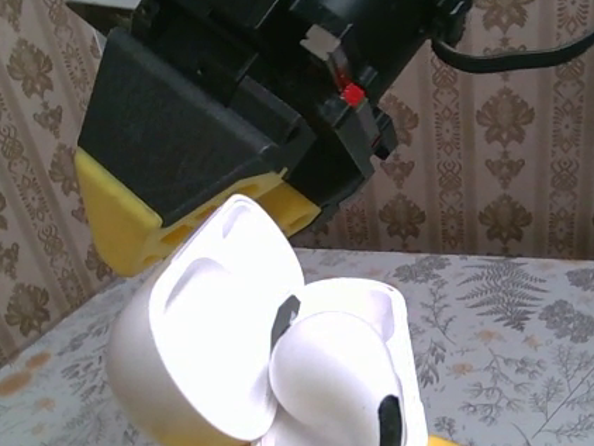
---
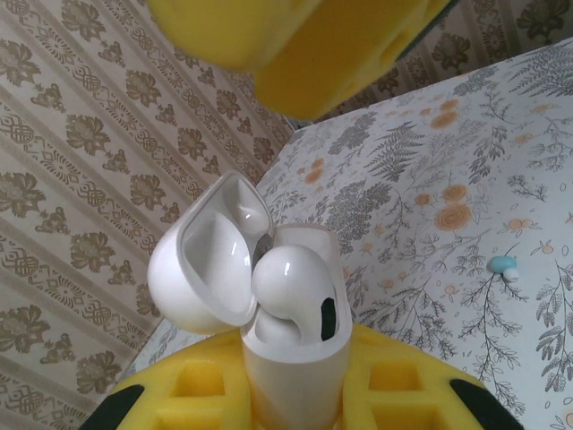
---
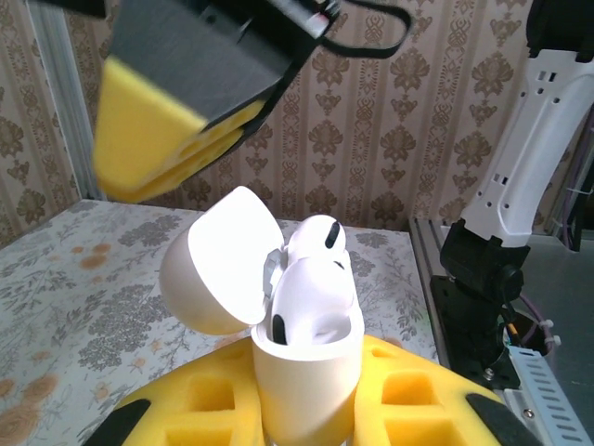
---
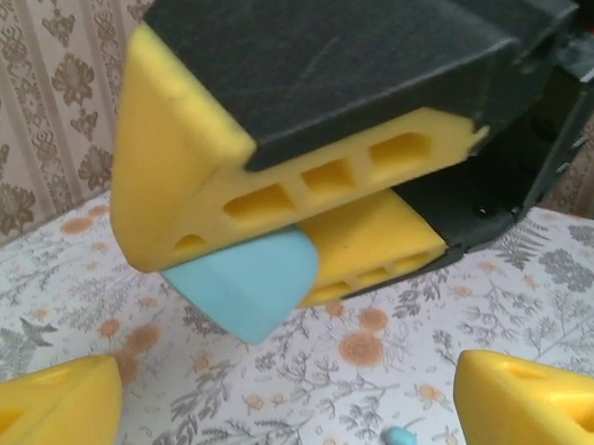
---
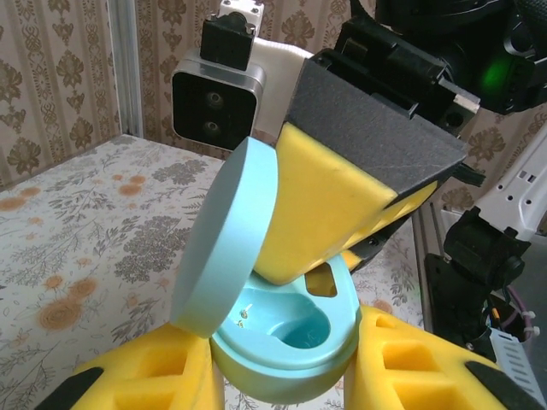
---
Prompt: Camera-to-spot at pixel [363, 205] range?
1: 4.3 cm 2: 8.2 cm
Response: 2: 8.2 cm

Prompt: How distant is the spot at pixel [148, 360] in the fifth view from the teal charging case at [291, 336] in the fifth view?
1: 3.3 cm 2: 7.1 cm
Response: 1: 3.3 cm

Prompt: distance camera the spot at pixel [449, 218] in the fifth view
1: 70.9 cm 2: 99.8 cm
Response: 1: 70.9 cm

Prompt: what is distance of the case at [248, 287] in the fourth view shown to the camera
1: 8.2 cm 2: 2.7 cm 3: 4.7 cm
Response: 1: 8.2 cm

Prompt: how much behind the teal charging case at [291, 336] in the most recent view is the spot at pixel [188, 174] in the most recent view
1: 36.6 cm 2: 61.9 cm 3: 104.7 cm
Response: 2: 61.9 cm

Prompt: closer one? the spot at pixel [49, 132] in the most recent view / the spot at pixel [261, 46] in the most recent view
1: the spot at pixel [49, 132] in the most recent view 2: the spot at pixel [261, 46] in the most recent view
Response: 2: the spot at pixel [261, 46] in the most recent view

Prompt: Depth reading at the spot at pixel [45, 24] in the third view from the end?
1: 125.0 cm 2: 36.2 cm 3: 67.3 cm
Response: 3: 67.3 cm

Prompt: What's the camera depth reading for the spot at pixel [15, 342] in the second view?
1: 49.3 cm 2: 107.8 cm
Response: 1: 49.3 cm

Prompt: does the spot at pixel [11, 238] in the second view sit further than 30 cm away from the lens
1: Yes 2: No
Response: 1: Yes

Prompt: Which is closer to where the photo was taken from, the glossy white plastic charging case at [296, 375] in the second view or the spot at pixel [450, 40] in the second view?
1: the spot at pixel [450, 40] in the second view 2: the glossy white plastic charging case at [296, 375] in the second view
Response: 2: the glossy white plastic charging case at [296, 375] in the second view

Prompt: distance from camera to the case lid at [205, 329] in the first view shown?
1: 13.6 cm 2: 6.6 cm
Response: 2: 6.6 cm

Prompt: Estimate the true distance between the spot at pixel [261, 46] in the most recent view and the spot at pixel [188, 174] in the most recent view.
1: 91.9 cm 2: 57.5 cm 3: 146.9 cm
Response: 2: 57.5 cm

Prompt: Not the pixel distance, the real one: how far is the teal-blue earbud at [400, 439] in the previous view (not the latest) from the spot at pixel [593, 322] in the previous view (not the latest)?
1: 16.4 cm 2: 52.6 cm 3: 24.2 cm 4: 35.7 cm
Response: 3: 24.2 cm

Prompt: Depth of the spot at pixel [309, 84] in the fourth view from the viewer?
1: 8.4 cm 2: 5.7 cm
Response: 2: 5.7 cm

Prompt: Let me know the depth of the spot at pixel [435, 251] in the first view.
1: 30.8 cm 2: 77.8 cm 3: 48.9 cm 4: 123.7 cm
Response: 2: 77.8 cm

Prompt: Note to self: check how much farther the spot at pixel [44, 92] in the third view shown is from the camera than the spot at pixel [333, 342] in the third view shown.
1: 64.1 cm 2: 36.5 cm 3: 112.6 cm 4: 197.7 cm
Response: 1: 64.1 cm

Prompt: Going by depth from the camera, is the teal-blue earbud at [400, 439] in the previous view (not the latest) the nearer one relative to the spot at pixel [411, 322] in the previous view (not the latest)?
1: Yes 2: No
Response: 1: Yes

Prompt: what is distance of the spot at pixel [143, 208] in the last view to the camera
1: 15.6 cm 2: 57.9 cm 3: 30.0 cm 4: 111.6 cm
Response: 2: 57.9 cm

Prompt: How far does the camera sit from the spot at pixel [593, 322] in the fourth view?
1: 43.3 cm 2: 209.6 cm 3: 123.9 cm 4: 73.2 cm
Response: 1: 43.3 cm

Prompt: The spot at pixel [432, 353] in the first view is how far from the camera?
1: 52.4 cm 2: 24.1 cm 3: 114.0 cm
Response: 1: 52.4 cm

